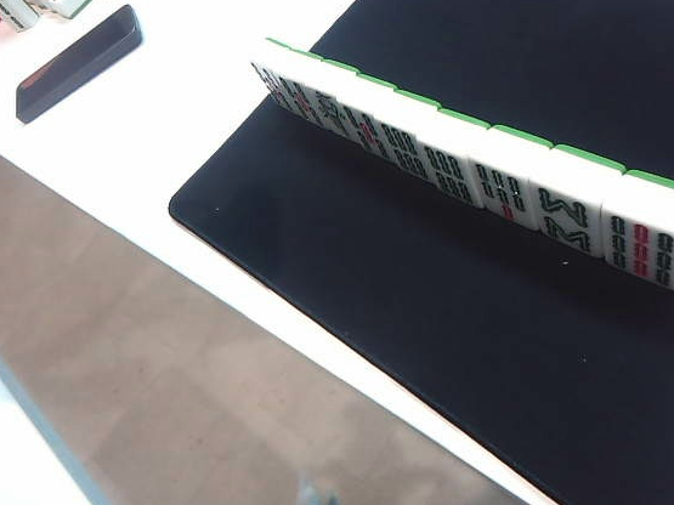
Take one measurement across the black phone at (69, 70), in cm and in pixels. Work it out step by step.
Real size: about 15.4 cm
Edge pixels: (16, 111), (136, 21)
Size in the image = sqrt((136 - 16)^2 + (111 - 21)^2) = 150 px
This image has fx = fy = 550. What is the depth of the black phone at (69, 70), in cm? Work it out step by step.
Distance from the camera = focal length * real size / size in the image = 550 * 15.4 / 150 = 56.5 cm
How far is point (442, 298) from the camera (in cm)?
27.4
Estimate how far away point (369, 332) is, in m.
0.281
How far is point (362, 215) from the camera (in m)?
0.321
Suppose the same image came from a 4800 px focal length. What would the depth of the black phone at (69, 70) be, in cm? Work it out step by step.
Distance from the camera = focal length * real size / size in the image = 4800 * 15.4 / 150 = 492.8 cm
